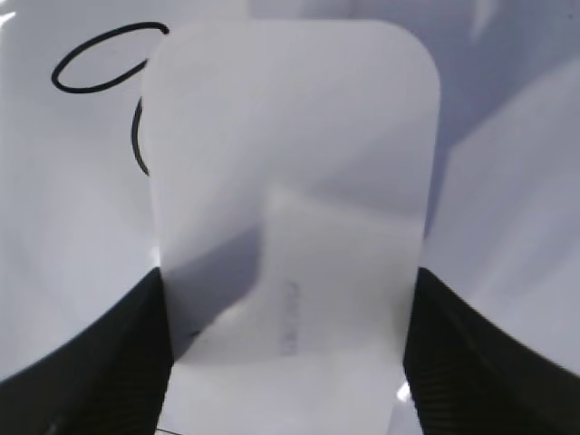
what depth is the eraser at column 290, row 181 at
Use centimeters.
9.5 centimeters.
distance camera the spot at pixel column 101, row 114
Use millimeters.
168 millimeters.
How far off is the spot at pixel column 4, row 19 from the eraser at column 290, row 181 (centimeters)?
13.0 centimeters.
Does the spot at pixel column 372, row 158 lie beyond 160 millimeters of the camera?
No.
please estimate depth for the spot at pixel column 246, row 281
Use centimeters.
10.5 centimeters.
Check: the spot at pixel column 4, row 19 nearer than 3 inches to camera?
No.
